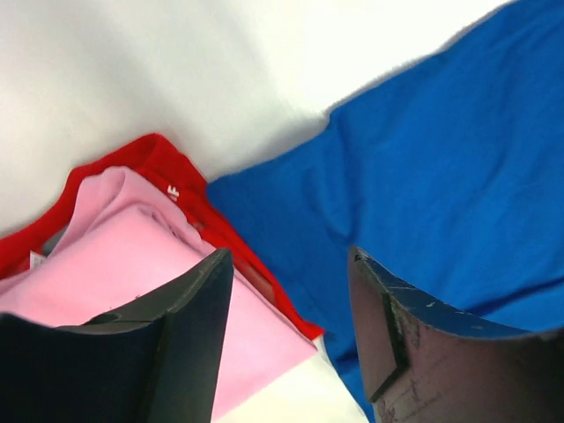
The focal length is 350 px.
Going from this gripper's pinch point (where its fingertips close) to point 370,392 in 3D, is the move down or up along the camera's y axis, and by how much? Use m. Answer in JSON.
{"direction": "down", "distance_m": 0.036}

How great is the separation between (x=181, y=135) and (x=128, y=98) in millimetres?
41

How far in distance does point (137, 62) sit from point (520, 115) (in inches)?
10.22

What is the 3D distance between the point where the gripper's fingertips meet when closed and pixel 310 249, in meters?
0.136

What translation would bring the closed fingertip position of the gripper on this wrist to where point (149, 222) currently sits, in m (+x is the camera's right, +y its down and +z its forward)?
(-0.088, -0.013, 0.068)

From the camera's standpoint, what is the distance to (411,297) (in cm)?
9.0

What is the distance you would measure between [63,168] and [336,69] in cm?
21.0

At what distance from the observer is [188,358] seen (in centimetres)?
8.6

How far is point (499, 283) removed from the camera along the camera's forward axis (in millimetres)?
301

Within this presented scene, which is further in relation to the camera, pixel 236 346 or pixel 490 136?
pixel 236 346

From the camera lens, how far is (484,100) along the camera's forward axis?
230 mm

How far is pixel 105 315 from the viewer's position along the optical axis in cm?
7.8

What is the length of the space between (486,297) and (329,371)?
171 millimetres

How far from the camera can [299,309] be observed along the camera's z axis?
300 mm

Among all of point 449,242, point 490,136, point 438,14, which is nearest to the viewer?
point 438,14

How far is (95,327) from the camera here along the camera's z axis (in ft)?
0.208

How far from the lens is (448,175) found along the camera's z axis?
25.5 centimetres

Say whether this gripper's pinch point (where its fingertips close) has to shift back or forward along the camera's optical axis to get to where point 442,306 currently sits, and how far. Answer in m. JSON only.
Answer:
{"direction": "back", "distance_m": 0.065}

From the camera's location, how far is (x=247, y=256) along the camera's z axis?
0.273m

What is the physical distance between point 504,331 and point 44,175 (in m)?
0.304

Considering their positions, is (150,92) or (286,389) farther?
(286,389)

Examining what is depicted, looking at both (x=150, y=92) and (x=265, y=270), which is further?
(x=265, y=270)

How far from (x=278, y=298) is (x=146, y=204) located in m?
0.134

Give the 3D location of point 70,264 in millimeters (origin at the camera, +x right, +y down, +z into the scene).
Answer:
(-150, 37, 237)

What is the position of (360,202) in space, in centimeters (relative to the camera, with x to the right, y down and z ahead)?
(5.7, -0.8, 26.4)

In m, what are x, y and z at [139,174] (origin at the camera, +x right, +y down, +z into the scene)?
(-0.097, -0.025, 0.227)

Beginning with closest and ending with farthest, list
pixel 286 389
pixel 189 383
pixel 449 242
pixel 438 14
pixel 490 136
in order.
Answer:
pixel 189 383 → pixel 438 14 → pixel 490 136 → pixel 449 242 → pixel 286 389
